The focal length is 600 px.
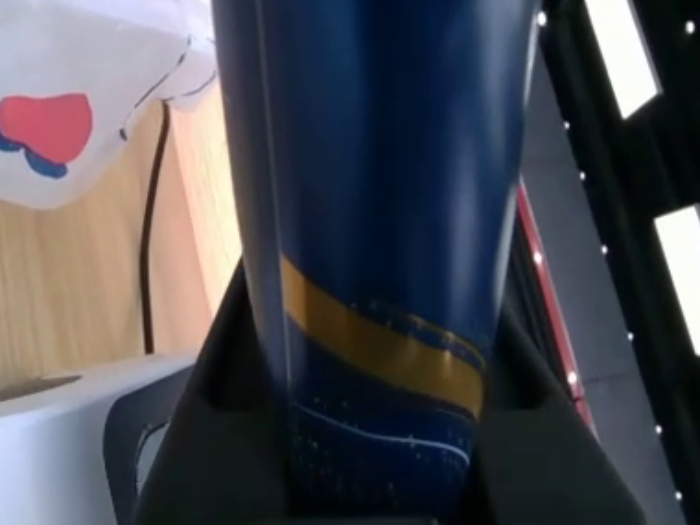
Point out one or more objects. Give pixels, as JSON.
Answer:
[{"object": "tube", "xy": [380, 163]}, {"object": "gold band", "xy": [382, 349]}]

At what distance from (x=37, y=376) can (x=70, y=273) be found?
2.30 inches

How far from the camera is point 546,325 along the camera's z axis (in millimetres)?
2186

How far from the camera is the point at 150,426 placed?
134mm

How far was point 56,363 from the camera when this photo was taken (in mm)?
216

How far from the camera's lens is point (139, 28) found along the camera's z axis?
0.168 meters

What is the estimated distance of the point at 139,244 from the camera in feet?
1.156

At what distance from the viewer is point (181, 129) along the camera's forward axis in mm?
517

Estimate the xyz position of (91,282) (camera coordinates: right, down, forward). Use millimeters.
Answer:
(-117, 9, 266)

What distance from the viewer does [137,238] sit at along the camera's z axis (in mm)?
350

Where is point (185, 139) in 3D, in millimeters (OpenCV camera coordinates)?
(-143, -107, 516)

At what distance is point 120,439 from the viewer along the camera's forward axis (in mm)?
119
